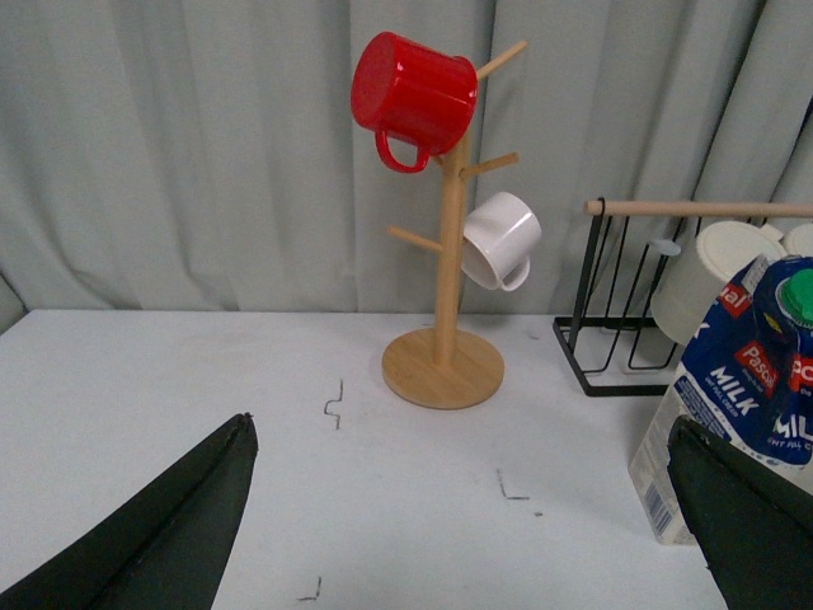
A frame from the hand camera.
Prompt: How much should the hand move in the plane perpendicular to the gripper's axis to point right at the cup at (413, 94)? Give it in cm.
Response: 0.4 cm left, 2.6 cm up

Prompt: How far ahead of the fingertips, in the direction they point, is the cup at (413, 94)? Give it in cm.
Response: 29.1 cm

